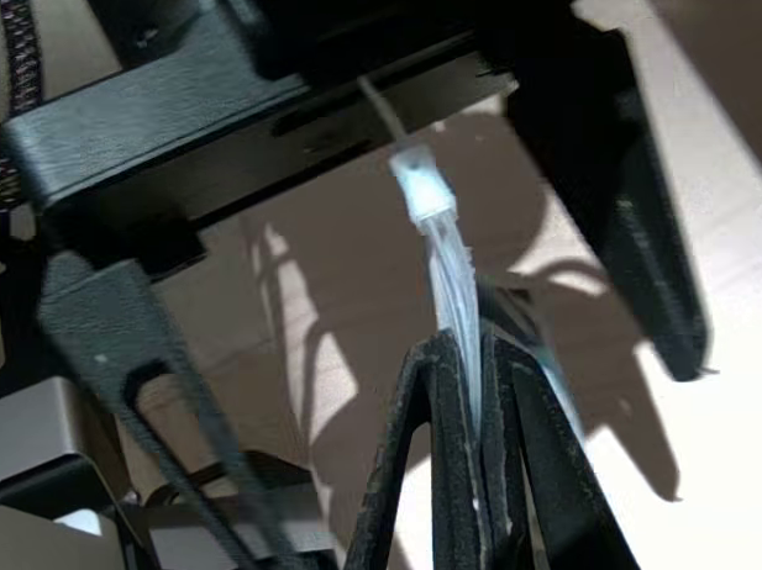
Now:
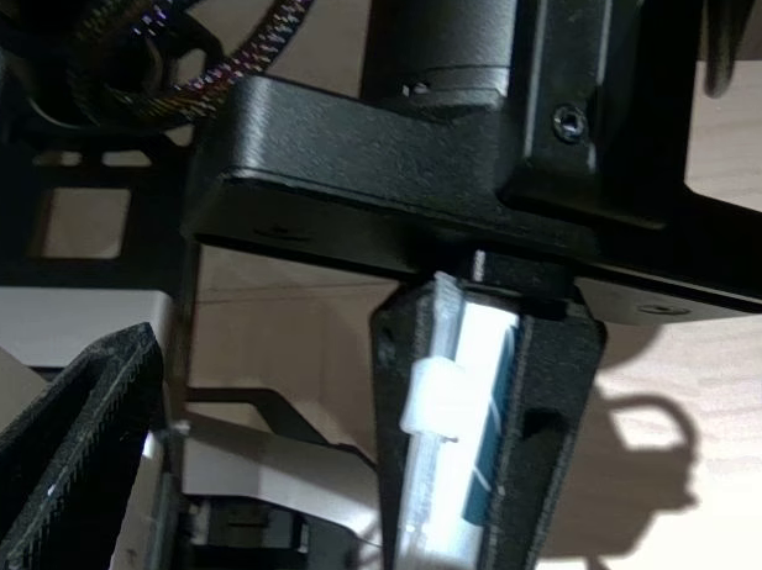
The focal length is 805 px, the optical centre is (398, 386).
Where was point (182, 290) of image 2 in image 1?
[77, 369]
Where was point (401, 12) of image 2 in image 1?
moved
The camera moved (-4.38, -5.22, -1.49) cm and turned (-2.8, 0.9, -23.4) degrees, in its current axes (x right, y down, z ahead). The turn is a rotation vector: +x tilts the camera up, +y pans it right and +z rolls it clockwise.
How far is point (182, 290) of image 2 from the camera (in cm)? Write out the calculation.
Same point in image 1: (77, 369)
Lens distortion: small
With the camera's turn undone = (77, 369) rotated by (2.8, -0.9, 23.4) degrees = (102, 200)
Shift in y = 200 − 290 = -90 px
Pixels from centre = 200 − 386 = -186 px
Depth = (focal length × move down − pixels from centre × move ahead) ÷ shift = (805 × (-5.22) − (-186) × (-1.49)) ÷ (-90) = (-4202.1 − 277.14) ÷ (-90) = -4479.24 ÷ (-90) = 49.8 cm
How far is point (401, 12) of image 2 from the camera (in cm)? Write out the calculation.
Same point in image 1: it moved, so can't triangulate
Depth ≈ 15.0 cm
